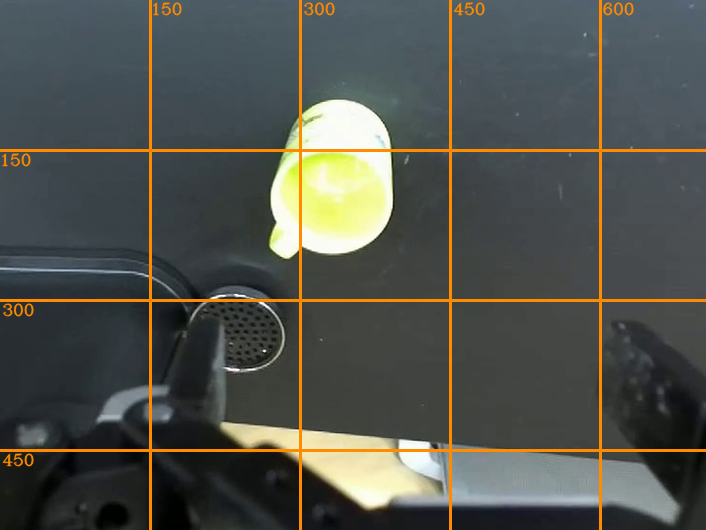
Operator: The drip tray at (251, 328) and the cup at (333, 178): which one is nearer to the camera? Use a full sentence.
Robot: Comparing the drip tray at (251, 328) and the cup at (333, 178), the smaller distance from the camera belongs to the cup.
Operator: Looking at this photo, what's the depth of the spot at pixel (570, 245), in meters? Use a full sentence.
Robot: The camera depth at the spot at pixel (570, 245) is 0.629 m.
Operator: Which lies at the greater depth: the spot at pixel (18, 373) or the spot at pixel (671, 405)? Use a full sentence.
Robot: Of the spot at pixel (18, 373) and the spot at pixel (671, 405), the one with the larger depth is the spot at pixel (18, 373).
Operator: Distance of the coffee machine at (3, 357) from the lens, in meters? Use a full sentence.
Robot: From the viewpoint of this photo, the coffee machine at (3, 357) is 0.539 m away.
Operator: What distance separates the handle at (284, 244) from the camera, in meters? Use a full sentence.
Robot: The handle at (284, 244) is at a depth of 0.541 m.
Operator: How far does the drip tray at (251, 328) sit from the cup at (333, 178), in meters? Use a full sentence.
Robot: The direct distance between the cup at (333, 178) and the drip tray at (251, 328) works out to 0.191 m.
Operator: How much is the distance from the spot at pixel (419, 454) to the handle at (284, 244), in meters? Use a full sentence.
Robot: Measured in 3D, the distance from the spot at pixel (419, 454) to the handle at (284, 244) is 0.425 m.
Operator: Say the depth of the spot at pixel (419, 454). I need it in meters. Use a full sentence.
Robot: The spot at pixel (419, 454) has a depth from the camera of 0.862 m.
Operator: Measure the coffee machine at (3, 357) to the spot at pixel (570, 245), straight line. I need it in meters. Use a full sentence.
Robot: Going straight from the coffee machine at (3, 357) to the spot at pixel (570, 245) covers 0.483 m.
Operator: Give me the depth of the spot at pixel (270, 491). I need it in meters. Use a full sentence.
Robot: The camera is separated from the spot at pixel (270, 491) by 0.088 m.
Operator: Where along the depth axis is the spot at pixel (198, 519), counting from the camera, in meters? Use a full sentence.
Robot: From the lens, the spot at pixel (198, 519) is about 0.095 m away.
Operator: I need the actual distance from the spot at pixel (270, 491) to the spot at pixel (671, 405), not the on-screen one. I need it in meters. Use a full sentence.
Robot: As the crow flies, the spot at pixel (270, 491) to the spot at pixel (671, 405) is 0.085 m.
